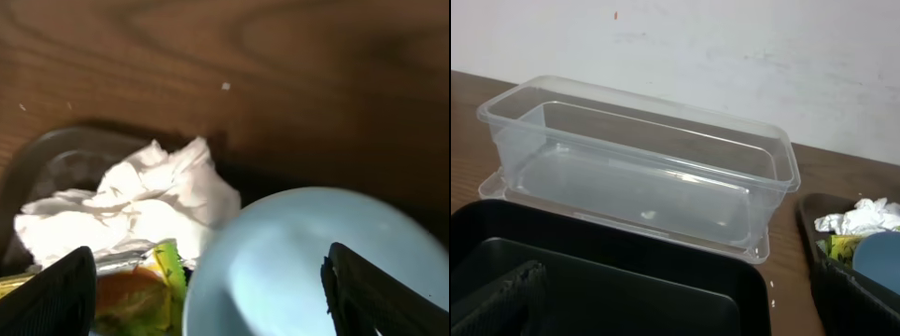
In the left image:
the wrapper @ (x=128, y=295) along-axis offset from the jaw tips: 2.2 inches
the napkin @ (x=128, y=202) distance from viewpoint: 6.8 inches
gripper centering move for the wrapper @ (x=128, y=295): 1.6 inches left and 2.8 inches down
